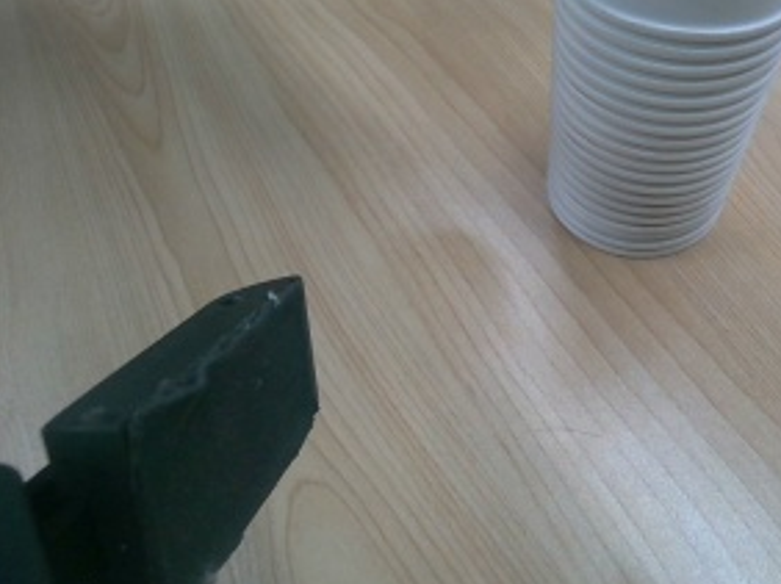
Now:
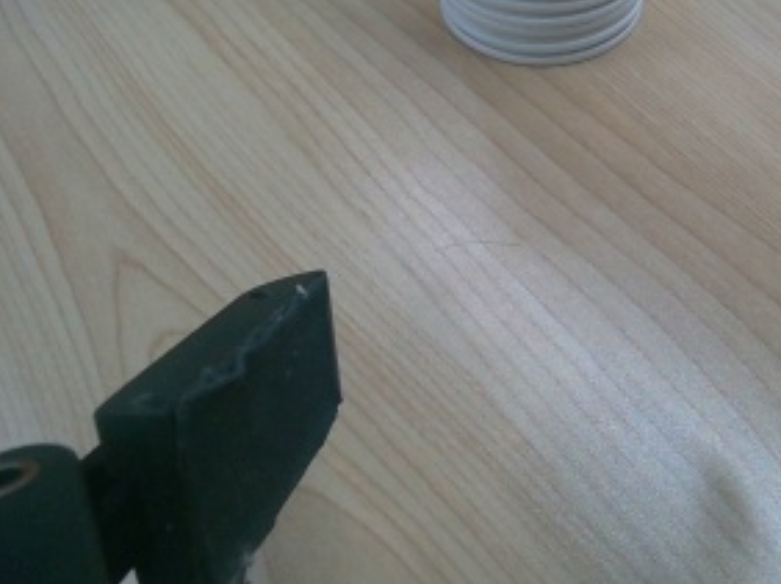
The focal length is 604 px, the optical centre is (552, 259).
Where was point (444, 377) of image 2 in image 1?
[527, 556]
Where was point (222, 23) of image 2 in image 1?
[361, 183]
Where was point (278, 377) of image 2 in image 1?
on the gripper
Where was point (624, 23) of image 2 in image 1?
[705, 227]
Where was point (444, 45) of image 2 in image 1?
[546, 226]
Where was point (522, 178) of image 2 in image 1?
[605, 369]
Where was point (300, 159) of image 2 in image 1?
[419, 326]
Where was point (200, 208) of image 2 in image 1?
[335, 365]
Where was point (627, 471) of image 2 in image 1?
out of view
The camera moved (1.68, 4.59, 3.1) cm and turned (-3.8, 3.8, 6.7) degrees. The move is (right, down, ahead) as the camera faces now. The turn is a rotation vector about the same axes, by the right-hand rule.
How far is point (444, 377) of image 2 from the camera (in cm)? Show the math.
Same point in image 1: (527, 556)
Lens distortion: small
Corrected for the turn = (527, 556) rotated by (3.8, -3.8, -6.7) degrees = (520, 512)
Parallax in y = 512 − 377 = 135 px
Pixels from centre = 512 − 259 = 253 px
Depth = (focal length × move down − pixels from centre × move ahead) ÷ parallax = (604 × 4.59 − 253 × 3.1) ÷ 135 = (2772.36 − 784.3) ÷ 135 = 1988.06 ÷ 135 = 14.7 cm
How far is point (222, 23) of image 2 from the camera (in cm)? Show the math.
Same point in image 1: (361, 183)
Lens distortion: small
Corrected for the turn = (361, 183) rotated by (3.8, -3.8, -6.7) degrees = (304, 166)
Parallax in y = 166 − 23 = 143 px
Pixels from centre = 166 − 259 = -93 px
Depth = (focal length × move down − pixels from centre × move ahead) ÷ parallax = (604 × 4.59 − (-93) × 3.1) ÷ 143 = (2772.36 − (-288.3)) ÷ 143 = 3060.66 ÷ 143 = 21.4 cm
